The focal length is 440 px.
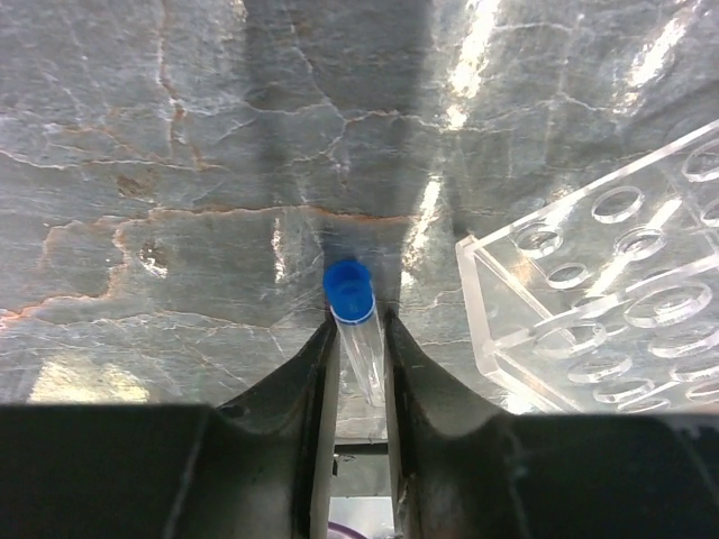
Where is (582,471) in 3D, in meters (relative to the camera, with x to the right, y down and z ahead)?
(0.016, 0.014, 0.031)

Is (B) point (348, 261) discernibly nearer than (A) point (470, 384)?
Yes

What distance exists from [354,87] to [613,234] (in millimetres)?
80

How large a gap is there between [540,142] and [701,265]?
7.7 cm

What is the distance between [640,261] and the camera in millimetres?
127

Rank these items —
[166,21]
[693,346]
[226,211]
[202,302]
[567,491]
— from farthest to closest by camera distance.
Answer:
[693,346]
[202,302]
[226,211]
[166,21]
[567,491]

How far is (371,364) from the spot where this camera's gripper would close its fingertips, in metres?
0.03

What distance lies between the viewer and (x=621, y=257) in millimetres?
125

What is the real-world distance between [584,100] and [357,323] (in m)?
0.08

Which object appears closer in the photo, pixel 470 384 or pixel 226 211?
pixel 226 211

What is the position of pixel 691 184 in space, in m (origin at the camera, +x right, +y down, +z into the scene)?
(0.076, -0.020, 0.101)

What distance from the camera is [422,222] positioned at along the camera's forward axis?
11.0 cm

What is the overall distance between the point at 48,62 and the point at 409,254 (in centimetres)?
8.6

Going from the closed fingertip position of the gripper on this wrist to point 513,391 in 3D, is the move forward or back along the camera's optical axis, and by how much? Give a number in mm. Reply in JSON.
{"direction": "forward", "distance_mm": 55}

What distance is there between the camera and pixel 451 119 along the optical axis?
87 millimetres

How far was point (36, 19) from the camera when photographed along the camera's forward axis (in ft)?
0.23

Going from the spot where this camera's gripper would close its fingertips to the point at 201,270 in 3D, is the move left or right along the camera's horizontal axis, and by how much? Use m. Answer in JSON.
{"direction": "left", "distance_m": 0.044}

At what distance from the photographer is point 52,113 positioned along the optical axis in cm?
8.3

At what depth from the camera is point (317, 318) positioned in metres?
0.14

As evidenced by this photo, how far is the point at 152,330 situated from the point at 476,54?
132mm

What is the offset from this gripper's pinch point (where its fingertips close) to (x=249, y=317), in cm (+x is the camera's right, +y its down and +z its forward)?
(-3.6, -0.3, -0.5)

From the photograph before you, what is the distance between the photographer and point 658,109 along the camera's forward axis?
0.09 m

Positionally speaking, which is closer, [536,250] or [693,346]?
[536,250]

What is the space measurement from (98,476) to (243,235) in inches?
3.35

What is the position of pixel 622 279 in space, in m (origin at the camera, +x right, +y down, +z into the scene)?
(0.079, 0.002, 0.134)

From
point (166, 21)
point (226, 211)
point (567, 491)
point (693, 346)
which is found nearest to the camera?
point (567, 491)

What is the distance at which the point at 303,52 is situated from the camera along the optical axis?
0.07 m
